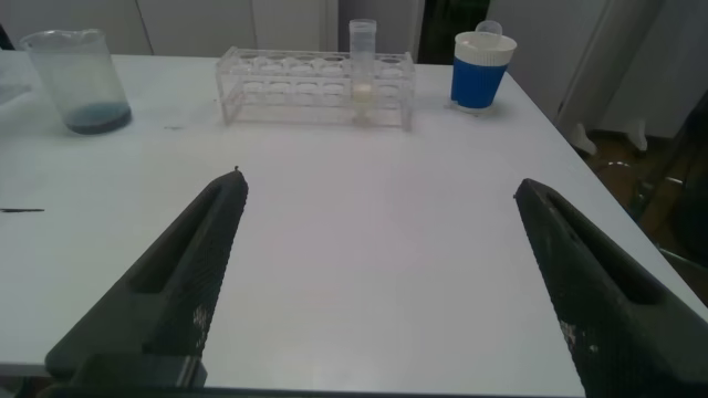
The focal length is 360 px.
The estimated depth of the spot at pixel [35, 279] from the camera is 27.1 centimetres.
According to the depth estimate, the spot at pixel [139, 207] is 33.6 centimetres from the camera.
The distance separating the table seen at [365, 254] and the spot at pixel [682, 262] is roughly 143.4 centimetres.
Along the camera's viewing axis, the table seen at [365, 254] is 29.8 centimetres out.
